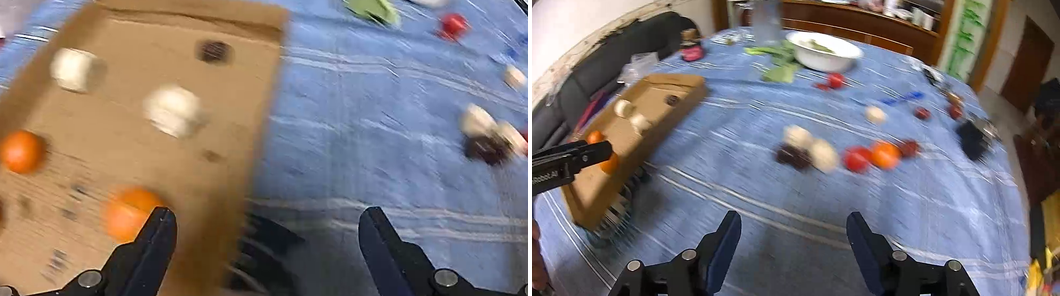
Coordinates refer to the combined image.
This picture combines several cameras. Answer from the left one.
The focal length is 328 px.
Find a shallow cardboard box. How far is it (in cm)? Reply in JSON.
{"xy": [249, 23], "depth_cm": 29.2}
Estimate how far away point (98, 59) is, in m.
0.275
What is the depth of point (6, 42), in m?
0.275
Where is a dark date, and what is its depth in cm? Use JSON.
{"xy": [212, 50], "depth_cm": 26.9}
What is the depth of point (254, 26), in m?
0.295
